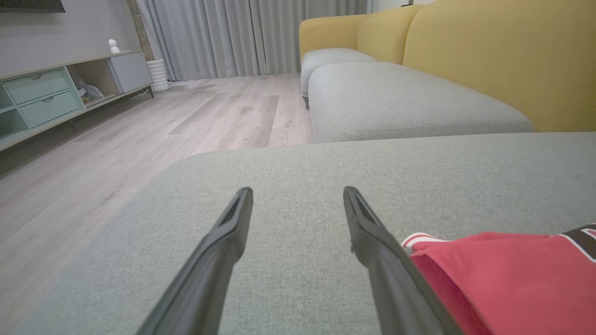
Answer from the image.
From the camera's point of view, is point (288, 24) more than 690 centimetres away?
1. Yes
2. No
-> 2. No
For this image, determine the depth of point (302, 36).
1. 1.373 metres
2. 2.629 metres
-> 2. 2.629 metres
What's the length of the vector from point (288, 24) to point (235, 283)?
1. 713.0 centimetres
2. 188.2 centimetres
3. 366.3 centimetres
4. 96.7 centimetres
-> 3. 366.3 centimetres
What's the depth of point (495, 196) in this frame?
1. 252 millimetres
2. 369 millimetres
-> 1. 252 millimetres
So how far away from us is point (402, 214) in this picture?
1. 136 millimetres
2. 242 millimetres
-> 2. 242 millimetres
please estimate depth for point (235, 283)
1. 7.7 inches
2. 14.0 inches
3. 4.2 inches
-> 1. 7.7 inches
